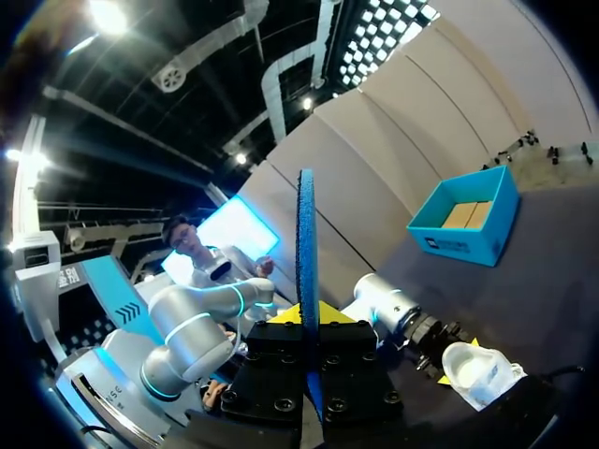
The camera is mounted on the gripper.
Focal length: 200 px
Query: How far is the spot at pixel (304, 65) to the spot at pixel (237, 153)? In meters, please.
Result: 3.70
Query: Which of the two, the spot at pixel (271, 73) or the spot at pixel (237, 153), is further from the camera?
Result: spot at pixel (237, 153)
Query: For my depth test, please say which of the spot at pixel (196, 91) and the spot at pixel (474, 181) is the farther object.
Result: spot at pixel (196, 91)
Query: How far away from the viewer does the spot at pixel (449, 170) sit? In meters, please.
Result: 1.94
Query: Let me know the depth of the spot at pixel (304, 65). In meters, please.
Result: 4.38
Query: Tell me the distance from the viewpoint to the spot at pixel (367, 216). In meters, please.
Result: 1.88
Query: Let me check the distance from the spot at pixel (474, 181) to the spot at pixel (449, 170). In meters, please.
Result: 1.85
